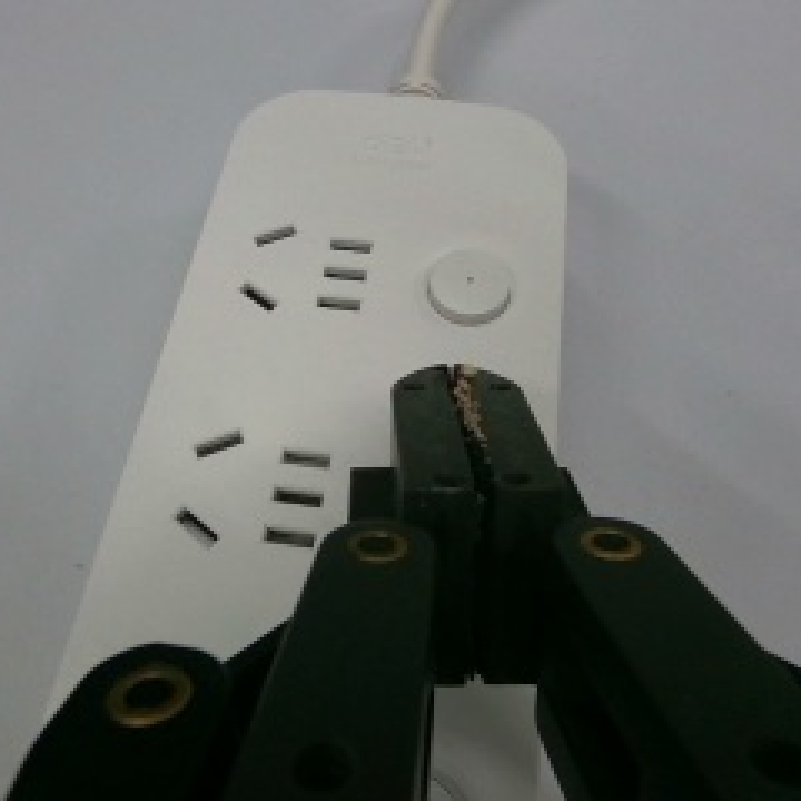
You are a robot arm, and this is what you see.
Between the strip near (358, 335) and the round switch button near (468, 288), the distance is 2 centimeters.
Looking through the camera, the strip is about 12 centimeters away.
